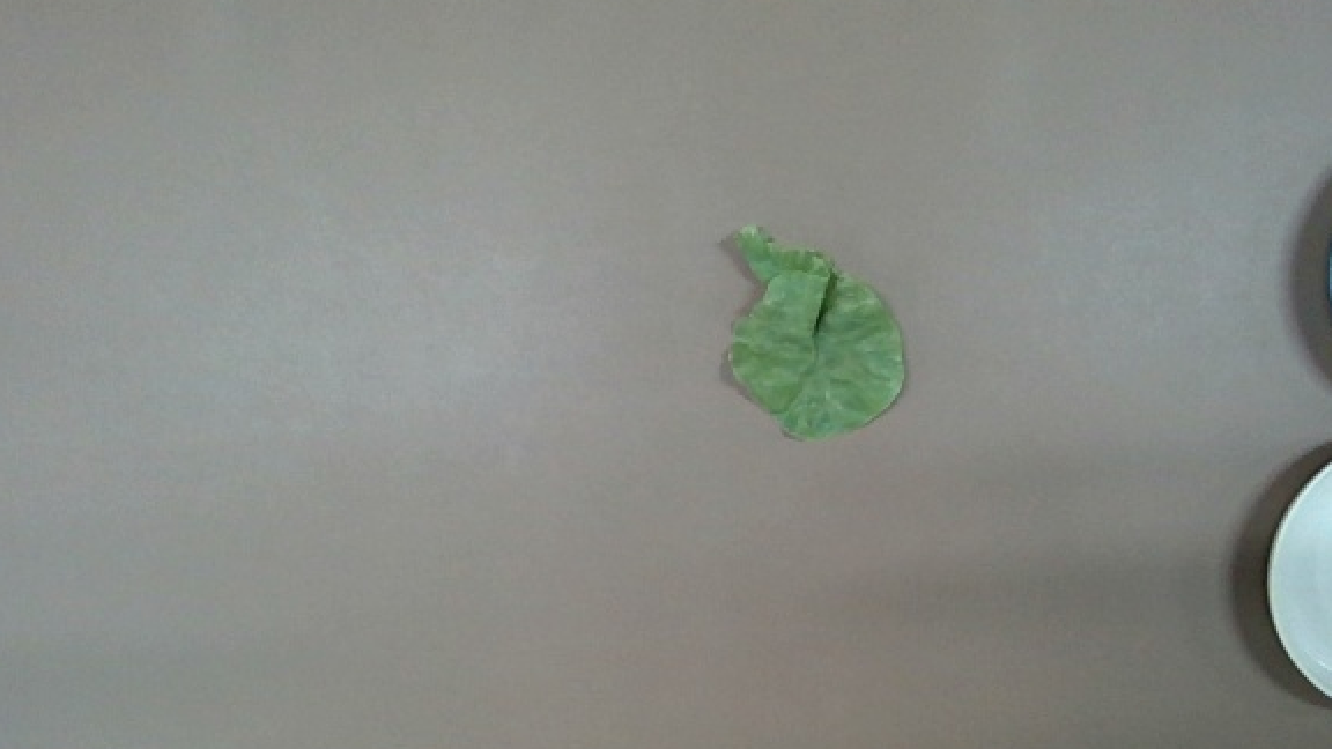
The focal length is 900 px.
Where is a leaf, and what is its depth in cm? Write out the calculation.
Pixel: (817, 350)
Endpoints: (812, 438), (824, 256)
Size in the image = √((824 - 812)² + (438 - 256)²) = 182 px
Actual size ≈ 12.1 cm
Depth = focal length × actual size / size in the image = 900 × 12.1 / 182 = 59.8 cm
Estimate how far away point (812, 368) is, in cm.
60.2
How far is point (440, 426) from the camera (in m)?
0.619
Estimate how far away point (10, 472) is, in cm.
62.8
